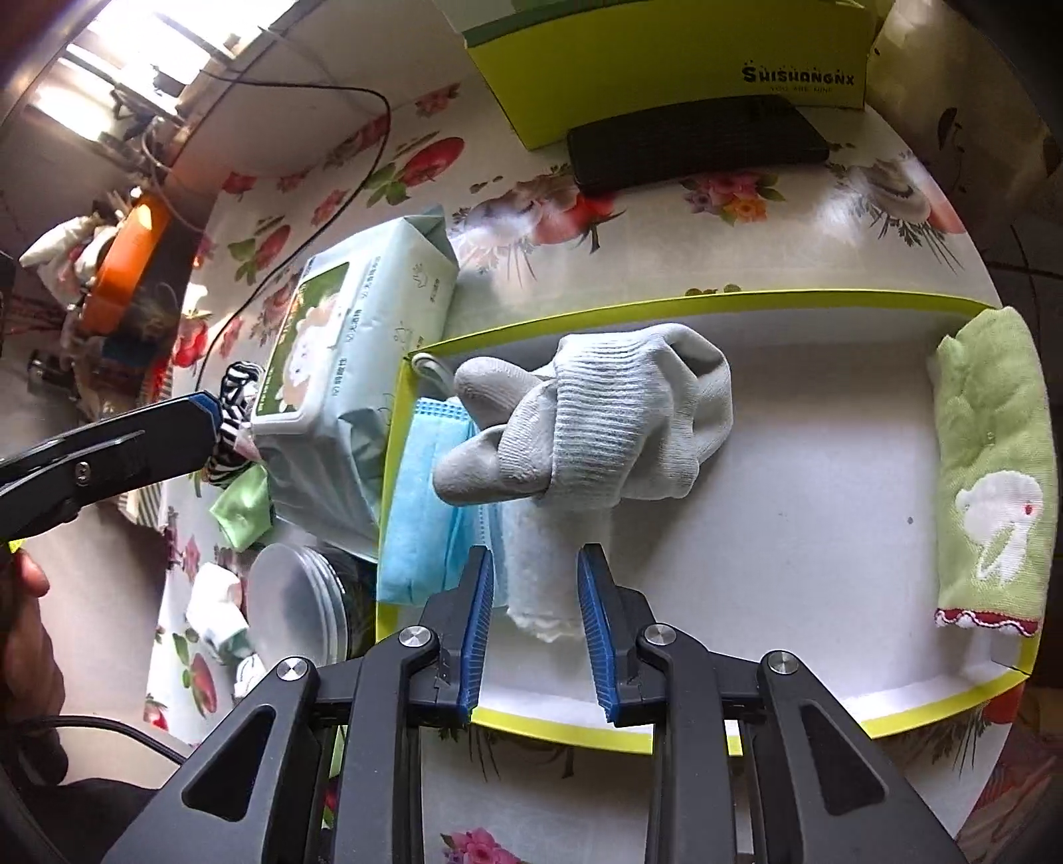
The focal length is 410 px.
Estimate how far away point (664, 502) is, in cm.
15.0
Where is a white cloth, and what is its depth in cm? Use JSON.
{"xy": [538, 571], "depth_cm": 13.9}
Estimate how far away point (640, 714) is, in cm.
6.3
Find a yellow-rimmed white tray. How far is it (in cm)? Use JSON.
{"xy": [664, 306], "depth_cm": 13.7}
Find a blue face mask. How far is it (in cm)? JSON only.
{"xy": [425, 518], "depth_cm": 15.3}
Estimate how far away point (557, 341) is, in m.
0.159
